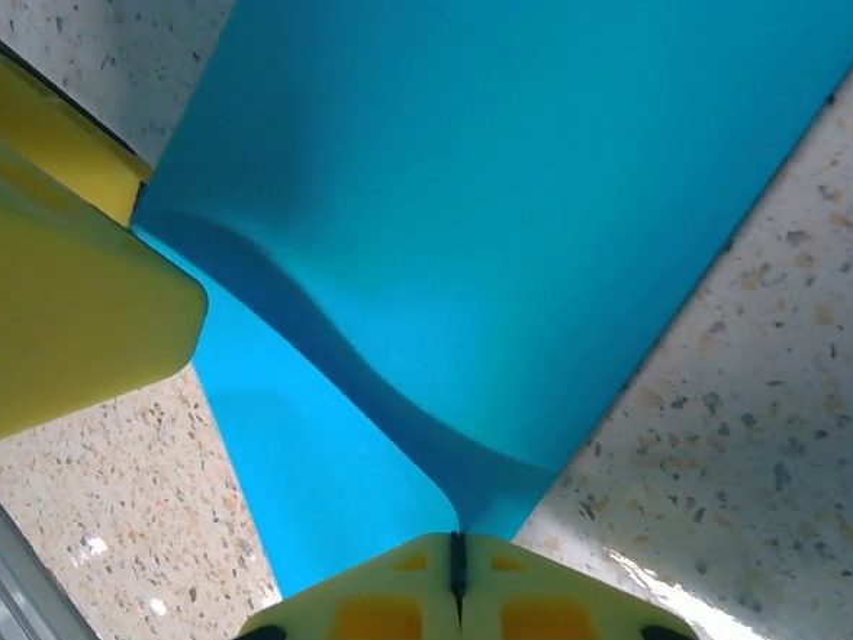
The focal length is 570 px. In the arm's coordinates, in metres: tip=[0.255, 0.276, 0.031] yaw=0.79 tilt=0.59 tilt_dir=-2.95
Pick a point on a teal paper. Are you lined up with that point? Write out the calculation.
Teal paper: pixel (469, 199)
Spot straight below the gripper: (515, 516)
Gap right in the image ≈ -0.007 m
Gap up in the image ≈ 0.062 m
Image right, in the arm's axes = (cos(yaw), sin(yaw)) = (cos(0.79), sin(0.79)) = (0.704, 0.710)
Image up, in the arm's axes = (-sin(yaw), cos(yaw)) = (-0.710, 0.704)
Move = gap right × image right + gap up × image up = -0.007 × (0.704, 0.710) + 0.062 × (-0.710, 0.704) = (-0.049, 0.039) m
Goal = tip + move = (0.255, 0.276) + (-0.049, 0.039) = (0.206, 0.315) m
Length of the move = √((-0.049)² + 0.039²) = 0.063 m
Lined up (within 0.02 m)? 0.063 ≥ 0.02, so no
